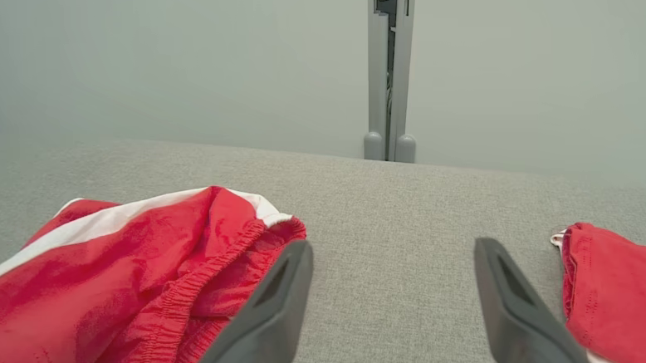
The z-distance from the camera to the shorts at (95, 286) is 0.27 m.
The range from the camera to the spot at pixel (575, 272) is 0.27 m.
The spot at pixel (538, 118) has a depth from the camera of 0.75 m.
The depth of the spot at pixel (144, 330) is 0.26 m.
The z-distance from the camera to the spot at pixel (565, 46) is 0.68 m.
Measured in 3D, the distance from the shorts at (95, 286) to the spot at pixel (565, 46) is 0.76 m.
